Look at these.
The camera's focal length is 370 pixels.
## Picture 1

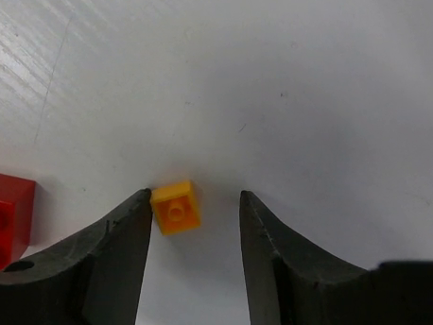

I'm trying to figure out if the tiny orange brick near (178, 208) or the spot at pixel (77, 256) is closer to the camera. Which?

The spot at pixel (77, 256)

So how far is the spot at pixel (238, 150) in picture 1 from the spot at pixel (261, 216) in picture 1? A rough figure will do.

~4 centimeters

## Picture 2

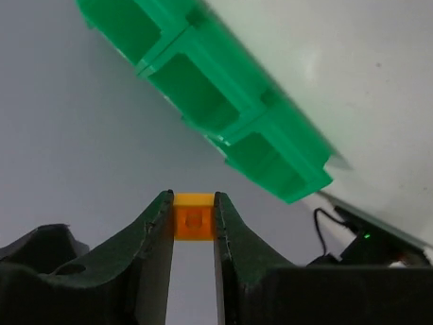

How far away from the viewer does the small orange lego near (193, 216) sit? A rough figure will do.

~15 centimeters

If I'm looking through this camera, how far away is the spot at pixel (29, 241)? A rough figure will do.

~18 centimeters

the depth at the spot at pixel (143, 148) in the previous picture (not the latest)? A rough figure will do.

~14 centimeters

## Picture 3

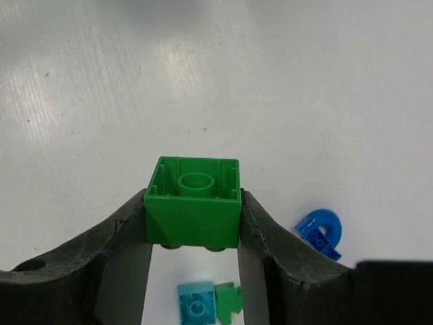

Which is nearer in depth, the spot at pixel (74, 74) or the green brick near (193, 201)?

The green brick near (193, 201)

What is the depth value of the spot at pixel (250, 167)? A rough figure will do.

~34 centimeters

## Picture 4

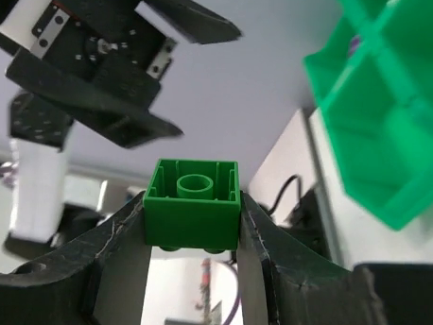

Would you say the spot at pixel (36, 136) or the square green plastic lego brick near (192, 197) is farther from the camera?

The spot at pixel (36, 136)

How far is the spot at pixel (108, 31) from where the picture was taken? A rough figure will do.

~27 centimeters

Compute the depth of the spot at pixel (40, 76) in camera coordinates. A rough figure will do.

~24 centimeters

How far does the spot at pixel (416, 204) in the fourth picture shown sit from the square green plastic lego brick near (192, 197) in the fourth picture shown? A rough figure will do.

~32 centimeters

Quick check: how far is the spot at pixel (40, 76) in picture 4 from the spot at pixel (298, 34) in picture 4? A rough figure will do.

~50 centimeters

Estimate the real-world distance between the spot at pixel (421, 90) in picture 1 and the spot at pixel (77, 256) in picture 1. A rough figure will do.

~13 centimeters

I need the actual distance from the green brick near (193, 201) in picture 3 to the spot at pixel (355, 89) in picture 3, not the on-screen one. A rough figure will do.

~29 centimeters

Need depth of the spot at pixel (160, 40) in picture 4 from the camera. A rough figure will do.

~30 centimeters

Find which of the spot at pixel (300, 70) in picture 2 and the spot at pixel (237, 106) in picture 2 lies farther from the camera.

The spot at pixel (237, 106) in picture 2

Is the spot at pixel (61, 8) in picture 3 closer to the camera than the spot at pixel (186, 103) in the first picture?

No

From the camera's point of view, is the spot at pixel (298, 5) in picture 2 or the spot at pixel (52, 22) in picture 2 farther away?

The spot at pixel (52, 22) in picture 2

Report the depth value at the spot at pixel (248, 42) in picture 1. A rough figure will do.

~13 centimeters

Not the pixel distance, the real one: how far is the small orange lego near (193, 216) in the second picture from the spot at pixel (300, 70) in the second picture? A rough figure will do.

~22 centimeters

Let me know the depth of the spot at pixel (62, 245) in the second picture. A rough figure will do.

~19 centimeters

